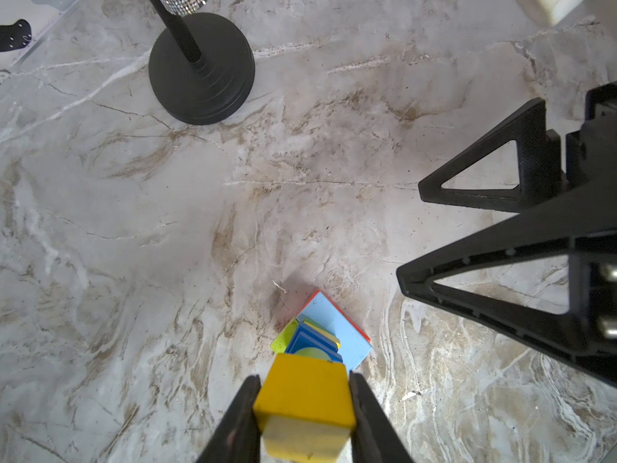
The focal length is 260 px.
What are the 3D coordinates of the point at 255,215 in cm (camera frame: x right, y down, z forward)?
(-5.6, -1.5, 27.4)

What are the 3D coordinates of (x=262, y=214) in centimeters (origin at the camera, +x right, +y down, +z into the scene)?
(-4.9, -1.5, 27.3)

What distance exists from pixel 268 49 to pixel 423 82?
172 millimetres

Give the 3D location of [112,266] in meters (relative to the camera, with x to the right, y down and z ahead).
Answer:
(-0.208, 0.035, 0.276)

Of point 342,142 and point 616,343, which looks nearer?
point 616,343

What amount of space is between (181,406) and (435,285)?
26.6cm

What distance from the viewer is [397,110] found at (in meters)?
0.280

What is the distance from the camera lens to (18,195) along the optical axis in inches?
11.59

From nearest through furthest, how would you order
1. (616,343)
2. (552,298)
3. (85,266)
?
(616,343) → (552,298) → (85,266)

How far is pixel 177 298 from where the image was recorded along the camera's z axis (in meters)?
0.266

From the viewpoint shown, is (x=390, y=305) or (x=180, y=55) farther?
(x=180, y=55)

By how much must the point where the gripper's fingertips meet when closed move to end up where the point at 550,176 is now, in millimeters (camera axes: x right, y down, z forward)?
(150, -87, 70)

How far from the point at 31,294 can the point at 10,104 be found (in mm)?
210

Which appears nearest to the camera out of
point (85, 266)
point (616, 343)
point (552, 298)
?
point (616, 343)

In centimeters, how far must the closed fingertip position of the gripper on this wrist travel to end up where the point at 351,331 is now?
12.4

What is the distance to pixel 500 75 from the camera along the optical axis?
0.278 metres

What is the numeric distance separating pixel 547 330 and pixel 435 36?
0.303m

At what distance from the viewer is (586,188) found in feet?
0.265

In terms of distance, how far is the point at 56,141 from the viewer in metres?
0.301

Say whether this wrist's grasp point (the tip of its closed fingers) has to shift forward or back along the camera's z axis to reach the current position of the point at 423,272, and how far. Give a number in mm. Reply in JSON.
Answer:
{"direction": "forward", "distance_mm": 23}

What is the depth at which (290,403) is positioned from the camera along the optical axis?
0.076 metres

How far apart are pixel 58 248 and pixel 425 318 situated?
391 mm

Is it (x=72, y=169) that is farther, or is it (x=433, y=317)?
(x=72, y=169)

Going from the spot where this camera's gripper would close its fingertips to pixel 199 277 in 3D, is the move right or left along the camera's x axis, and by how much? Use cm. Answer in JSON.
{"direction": "left", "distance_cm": 11.2}

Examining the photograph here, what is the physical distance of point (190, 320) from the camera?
263mm

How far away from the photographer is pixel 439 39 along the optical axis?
0.288 meters

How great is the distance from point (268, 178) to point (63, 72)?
27.4cm
